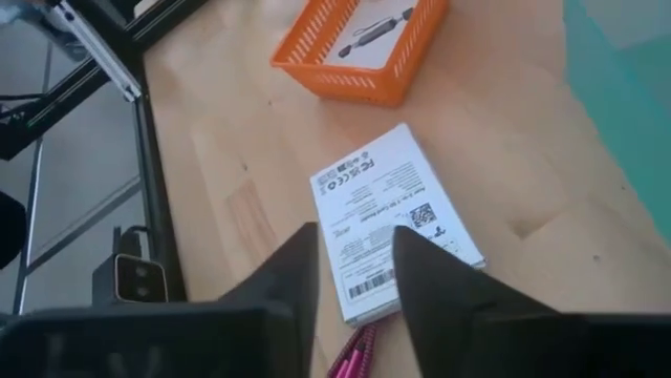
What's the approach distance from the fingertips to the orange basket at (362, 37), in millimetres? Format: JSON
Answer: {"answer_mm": 241}
